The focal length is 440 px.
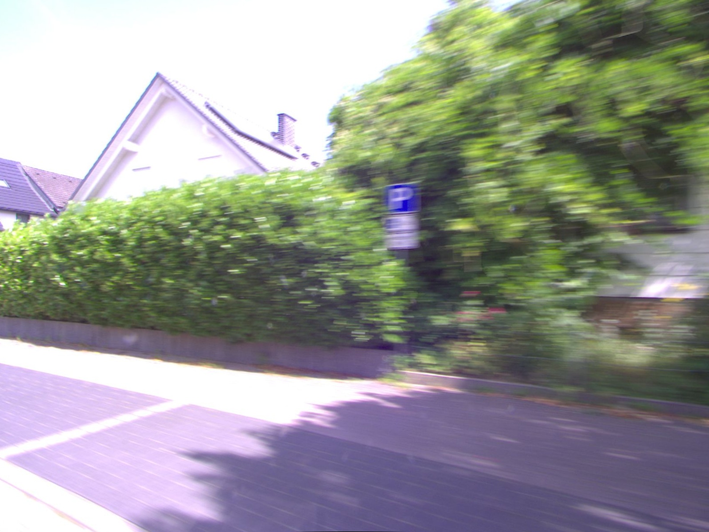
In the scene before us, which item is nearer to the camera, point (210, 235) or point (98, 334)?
point (210, 235)

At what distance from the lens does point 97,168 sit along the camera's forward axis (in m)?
16.9

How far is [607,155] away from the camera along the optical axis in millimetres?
6559

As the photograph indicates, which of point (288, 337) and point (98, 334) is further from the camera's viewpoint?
point (98, 334)

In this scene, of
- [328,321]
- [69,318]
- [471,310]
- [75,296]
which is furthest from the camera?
[69,318]

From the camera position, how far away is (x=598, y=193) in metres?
5.75

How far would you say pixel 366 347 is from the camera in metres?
6.52

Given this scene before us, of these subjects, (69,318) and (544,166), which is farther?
(69,318)

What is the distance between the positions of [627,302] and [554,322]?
93.0 inches

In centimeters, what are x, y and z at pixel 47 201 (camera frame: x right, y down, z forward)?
(-2174, -436, 3058)

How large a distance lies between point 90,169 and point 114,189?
3.58 ft

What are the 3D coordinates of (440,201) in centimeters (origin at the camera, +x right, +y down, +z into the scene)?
(127, -92, 650)

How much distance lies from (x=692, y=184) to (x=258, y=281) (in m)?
7.02

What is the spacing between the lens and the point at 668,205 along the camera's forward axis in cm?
727

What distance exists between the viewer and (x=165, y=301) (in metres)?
7.89

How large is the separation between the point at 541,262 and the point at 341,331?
9.72 ft

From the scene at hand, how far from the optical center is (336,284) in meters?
6.18

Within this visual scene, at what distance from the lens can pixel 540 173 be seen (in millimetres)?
5893

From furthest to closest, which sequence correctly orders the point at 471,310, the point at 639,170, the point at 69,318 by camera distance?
1. the point at 69,318
2. the point at 639,170
3. the point at 471,310

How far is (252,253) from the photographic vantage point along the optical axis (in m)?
6.85

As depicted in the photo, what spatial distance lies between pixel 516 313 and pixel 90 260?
8031 mm

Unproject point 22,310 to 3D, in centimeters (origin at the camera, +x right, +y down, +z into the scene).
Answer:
(-830, 108, 1073)

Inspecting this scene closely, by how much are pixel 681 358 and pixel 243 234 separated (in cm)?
605
